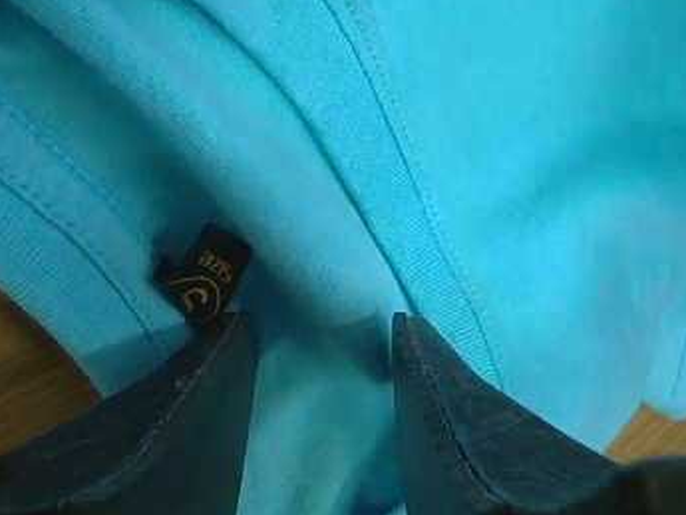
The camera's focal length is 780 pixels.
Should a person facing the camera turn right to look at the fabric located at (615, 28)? No.
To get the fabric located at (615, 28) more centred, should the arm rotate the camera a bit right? Yes.
